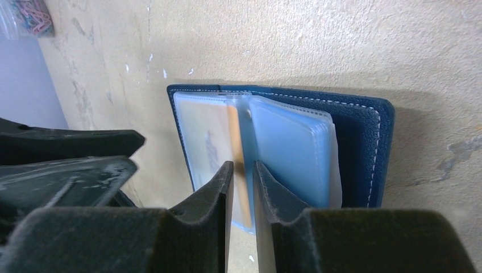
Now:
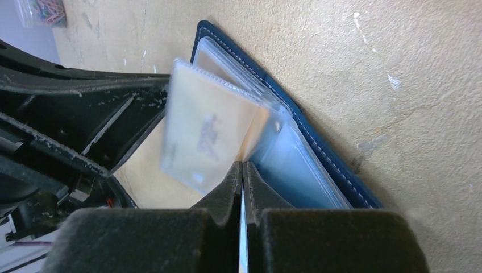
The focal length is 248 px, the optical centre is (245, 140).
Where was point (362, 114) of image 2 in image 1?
[457, 108]
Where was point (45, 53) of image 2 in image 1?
[32, 66]
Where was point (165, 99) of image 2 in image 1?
moved
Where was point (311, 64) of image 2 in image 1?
[380, 53]
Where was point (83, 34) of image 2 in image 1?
[75, 42]
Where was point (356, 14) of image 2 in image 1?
out of view
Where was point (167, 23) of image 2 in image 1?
[179, 20]
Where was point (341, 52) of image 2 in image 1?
[427, 35]
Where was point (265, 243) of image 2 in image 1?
on the gripper
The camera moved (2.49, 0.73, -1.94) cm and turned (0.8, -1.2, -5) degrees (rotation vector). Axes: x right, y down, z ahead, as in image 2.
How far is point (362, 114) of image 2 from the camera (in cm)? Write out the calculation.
In image 1: (457, 108)
Lens distortion: small
Corrected for the turn = (457, 108) rotated by (-0.8, 1.2, 5) degrees = (468, 130)
Shift in x = 468 − 362 = 106 px
Pixels from centre = 468 − 245 = 223 px
Depth = (focal length × move right − pixels from centre × move ahead) / shift = (248 × 2.49 − 223 × (-1.94)) / 106 = (617.52 − (-432.62)) / 106 = 1050.14 / 106 = 9.9 cm
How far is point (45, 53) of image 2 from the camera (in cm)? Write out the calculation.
In image 1: (32, 66)
Lens distortion: small
Corrected for the turn = (32, 66) rotated by (-0.8, 1.2, 5) degrees = (49, 53)
Shift in x = 49 − 45 = 4 px, too small to triangulate
Estimated depth ≈ 55.3 cm
